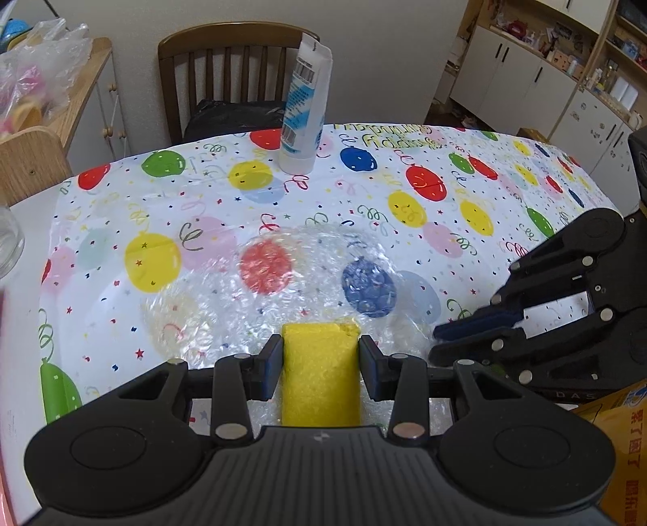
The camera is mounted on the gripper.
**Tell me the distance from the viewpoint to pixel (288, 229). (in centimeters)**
22.2

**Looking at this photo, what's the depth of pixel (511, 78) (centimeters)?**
163.7

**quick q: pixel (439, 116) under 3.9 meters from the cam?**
Yes

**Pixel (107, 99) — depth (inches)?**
17.7

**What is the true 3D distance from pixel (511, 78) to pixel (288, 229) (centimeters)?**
251.1

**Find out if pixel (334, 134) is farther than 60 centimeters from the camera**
No

